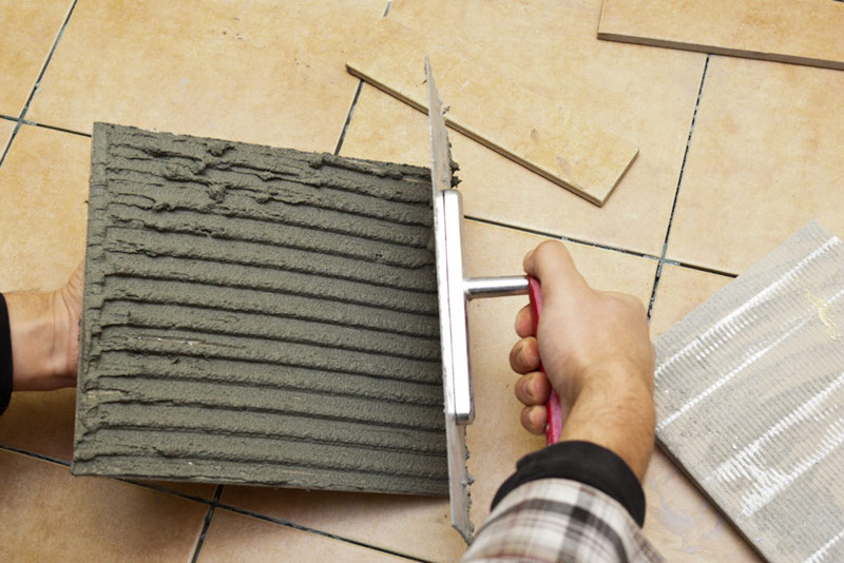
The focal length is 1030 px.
### Find the depth of the black sleeve cuff at pixel (582, 471). Use a full sentence.
From where the picture was taken, the black sleeve cuff at pixel (582, 471) is about 67.9 cm away.

### Quick one: the trowel blade nearer the lens than the surface at (779, 38)?
Yes.

### Tell me how far into the scene the surface at (73, 218) sits, measured from the camera. Use a full sentence.
Measured from the camera, the surface at (73, 218) is 102.4 cm away.

### Checking: how far is the surface at (593, 317) from my camera right now? Use a full sentence.
The surface at (593, 317) is at a depth of 78.3 cm.

### Tell me how far into the scene the surface at (199, 0) sits, measured from the camera. Use a full sentence.
The distance from the camera to the surface at (199, 0) is 109.9 cm.

